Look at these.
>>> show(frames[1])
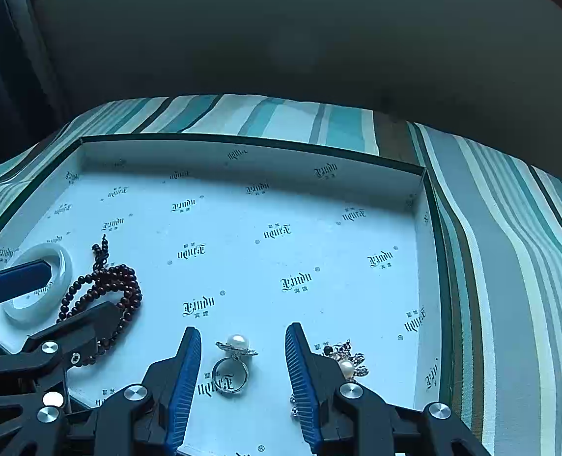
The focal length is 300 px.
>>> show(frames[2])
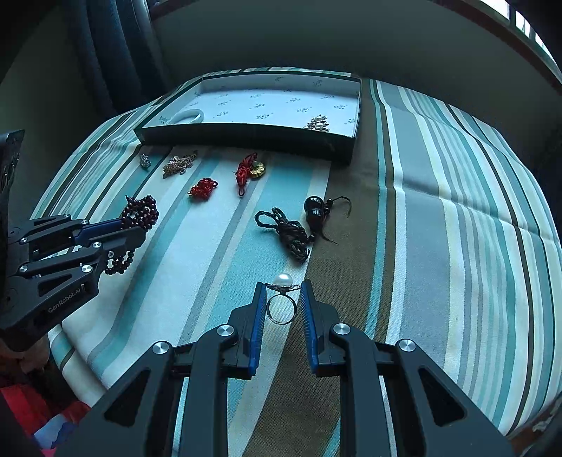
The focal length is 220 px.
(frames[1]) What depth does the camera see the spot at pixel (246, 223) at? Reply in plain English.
Somewhere near 0.213 metres.

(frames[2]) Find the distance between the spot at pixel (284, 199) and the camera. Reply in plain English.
About 0.195 metres.

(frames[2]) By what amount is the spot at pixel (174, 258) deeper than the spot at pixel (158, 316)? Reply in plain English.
I'd say 0.027 metres.

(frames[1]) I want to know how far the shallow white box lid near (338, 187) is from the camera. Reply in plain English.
0.236 metres, roughly.

